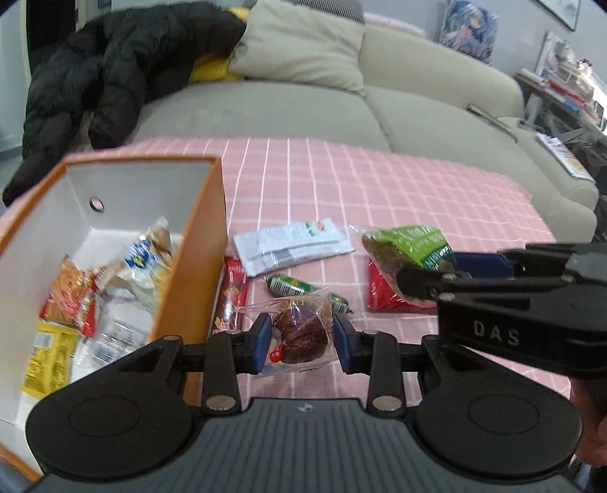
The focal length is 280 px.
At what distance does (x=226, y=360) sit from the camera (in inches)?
3.28

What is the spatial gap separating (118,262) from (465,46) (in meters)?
1.561

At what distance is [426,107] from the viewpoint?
2.793 ft

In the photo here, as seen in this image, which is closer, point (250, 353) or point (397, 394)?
point (397, 394)

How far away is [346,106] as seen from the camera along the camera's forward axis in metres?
0.707

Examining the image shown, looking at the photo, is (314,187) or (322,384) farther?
(314,187)

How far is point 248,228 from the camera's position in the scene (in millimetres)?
351

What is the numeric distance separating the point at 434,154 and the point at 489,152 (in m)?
0.269

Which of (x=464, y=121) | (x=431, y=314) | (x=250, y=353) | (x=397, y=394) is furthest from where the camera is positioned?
(x=464, y=121)

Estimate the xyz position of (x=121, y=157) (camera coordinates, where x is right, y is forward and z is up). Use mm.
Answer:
(-194, 242, 101)

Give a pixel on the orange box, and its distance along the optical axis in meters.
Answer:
(190,273), 0.189 meters

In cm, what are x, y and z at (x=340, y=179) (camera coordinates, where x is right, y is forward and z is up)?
(5.8, 45.0, 11.9)

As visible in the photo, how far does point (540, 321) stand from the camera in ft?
0.197

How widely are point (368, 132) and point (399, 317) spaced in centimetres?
50.8

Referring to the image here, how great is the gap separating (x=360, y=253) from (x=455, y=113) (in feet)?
2.972

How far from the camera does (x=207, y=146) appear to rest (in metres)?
0.478

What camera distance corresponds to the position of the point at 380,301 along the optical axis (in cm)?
28.6

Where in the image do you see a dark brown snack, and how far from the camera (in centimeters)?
(302,334), 14.5 centimeters

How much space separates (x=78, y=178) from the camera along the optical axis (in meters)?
0.252

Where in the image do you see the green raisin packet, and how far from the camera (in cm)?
[408,248], 17.0 cm
